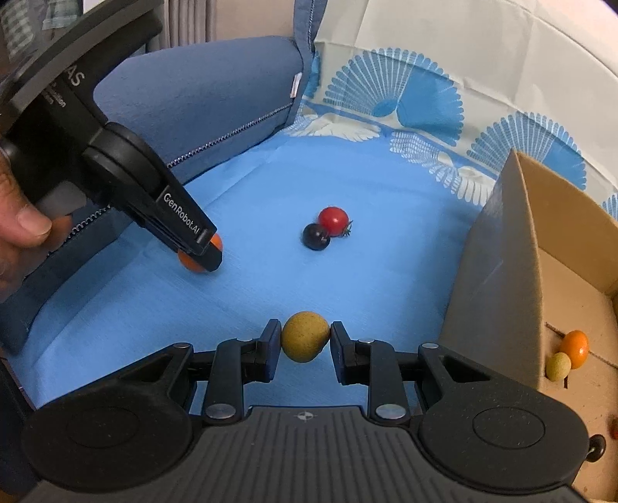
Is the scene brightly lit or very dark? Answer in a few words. Brightly lit
What distance separates the blue cloth at (348, 279) from the camera? Answer in cm. No need to be exact. 28
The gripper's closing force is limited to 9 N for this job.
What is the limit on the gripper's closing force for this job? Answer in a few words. 9 N
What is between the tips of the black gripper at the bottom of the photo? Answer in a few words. A small yellowish-brown tomato
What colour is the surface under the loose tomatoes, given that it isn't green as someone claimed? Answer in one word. Blue
